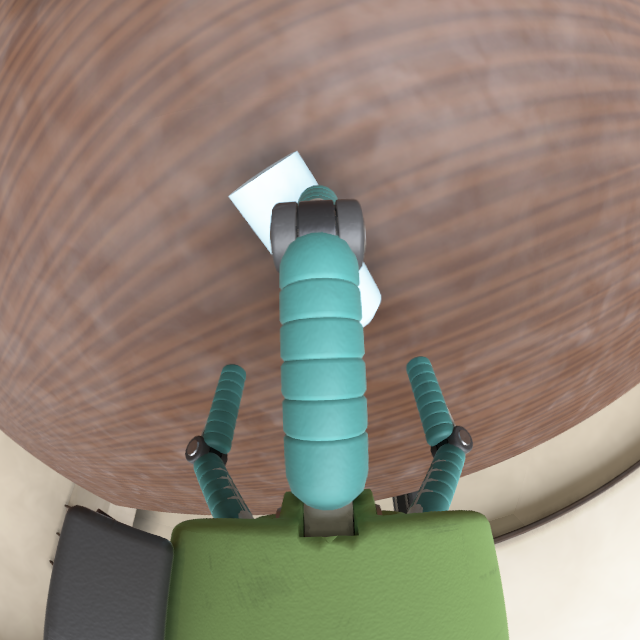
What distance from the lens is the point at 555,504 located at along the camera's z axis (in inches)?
29.81

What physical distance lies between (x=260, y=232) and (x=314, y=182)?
3.2 cm

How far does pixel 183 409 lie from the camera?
0.257m

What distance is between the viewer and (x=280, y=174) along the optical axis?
0.100m

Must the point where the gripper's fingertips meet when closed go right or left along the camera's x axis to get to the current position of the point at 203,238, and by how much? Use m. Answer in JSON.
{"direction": "left", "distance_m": 0.068}

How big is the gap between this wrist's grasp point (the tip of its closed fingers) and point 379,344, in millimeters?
81

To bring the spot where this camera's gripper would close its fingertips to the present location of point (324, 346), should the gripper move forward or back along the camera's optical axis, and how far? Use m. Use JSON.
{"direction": "back", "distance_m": 0.092}

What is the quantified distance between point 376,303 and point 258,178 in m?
0.083

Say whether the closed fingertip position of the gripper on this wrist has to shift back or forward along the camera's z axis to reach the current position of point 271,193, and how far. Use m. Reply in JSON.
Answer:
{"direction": "back", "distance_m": 0.030}

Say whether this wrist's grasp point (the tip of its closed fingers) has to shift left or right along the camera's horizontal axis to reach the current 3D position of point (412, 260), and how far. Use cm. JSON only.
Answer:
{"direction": "right", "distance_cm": 5.2}

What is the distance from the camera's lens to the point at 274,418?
0.261 metres

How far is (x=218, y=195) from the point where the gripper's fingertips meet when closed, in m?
0.088

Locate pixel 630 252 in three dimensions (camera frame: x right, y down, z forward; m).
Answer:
(0.278, -0.061, 0.142)

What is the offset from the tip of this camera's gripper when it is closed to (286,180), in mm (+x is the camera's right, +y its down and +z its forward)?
(-15, -57, -31)

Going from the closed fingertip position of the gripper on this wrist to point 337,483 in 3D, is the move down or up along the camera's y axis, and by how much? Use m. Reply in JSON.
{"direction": "down", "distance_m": 0.021}

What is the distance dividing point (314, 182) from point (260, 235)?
0.033 meters

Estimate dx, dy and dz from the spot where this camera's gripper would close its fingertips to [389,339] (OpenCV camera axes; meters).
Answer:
(0.047, 0.011, 0.065)

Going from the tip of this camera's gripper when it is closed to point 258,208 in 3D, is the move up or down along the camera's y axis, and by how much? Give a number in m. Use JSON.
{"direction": "up", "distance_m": 0.047}

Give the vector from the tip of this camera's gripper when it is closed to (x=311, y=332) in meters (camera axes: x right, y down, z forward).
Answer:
(-0.003, -0.001, -0.092)

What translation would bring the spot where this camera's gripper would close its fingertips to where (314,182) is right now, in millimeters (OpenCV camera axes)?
(-4, -61, -20)
